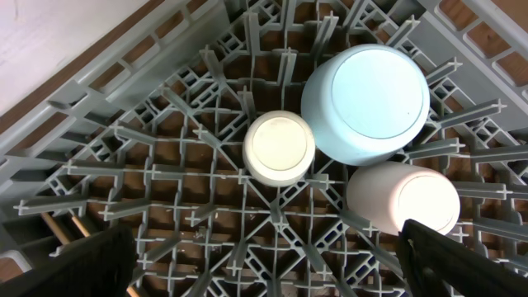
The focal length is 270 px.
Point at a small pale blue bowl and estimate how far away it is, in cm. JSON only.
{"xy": [365, 93], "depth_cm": 23.1}
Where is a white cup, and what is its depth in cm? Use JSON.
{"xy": [398, 192], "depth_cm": 21.9}
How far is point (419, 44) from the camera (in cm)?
31.4
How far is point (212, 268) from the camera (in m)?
0.30
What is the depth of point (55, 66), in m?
0.33
